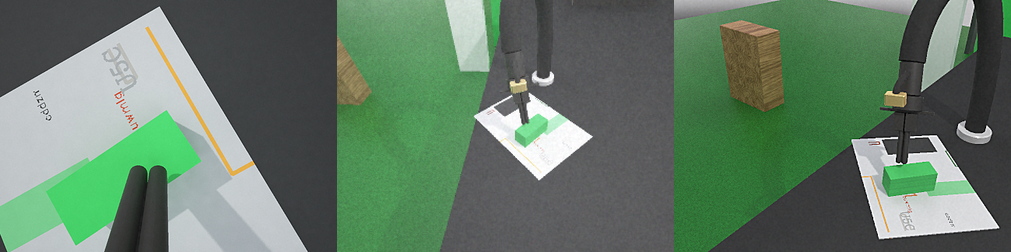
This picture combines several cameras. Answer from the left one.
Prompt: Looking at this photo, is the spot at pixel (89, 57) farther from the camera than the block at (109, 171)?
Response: yes

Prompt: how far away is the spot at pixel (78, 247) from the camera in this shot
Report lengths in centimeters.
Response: 19.8 centimeters

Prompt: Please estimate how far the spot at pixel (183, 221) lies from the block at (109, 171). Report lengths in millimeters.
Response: 84 millimeters

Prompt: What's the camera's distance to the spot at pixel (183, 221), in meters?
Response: 0.192 meters

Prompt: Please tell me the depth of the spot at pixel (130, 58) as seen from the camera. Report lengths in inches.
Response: 8.4 inches

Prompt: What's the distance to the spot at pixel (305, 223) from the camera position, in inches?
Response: 7.3 inches

